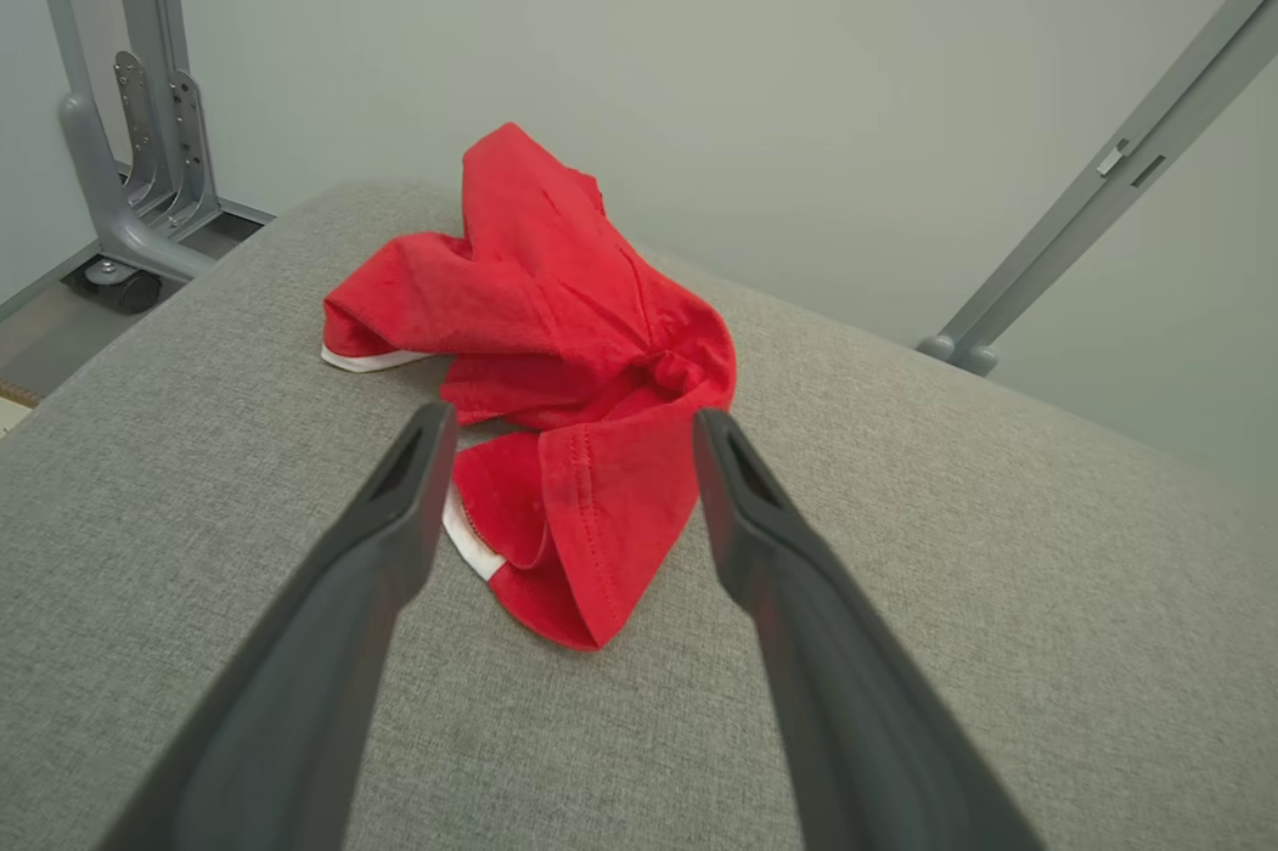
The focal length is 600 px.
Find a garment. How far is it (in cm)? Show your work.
Location: (556, 377)
Edge pixels: (404, 235), (680, 535)
Apparent size = sqrt((680 - 404)^2 + (535 - 235)^2) = 408 px
True size ≈ 15.9 cm
Distance = focal length * true size / apparent size = 600 * 15.9 / 408 = 23.4 cm
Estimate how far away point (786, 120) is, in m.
0.551
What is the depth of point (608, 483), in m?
0.196
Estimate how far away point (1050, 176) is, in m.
0.564
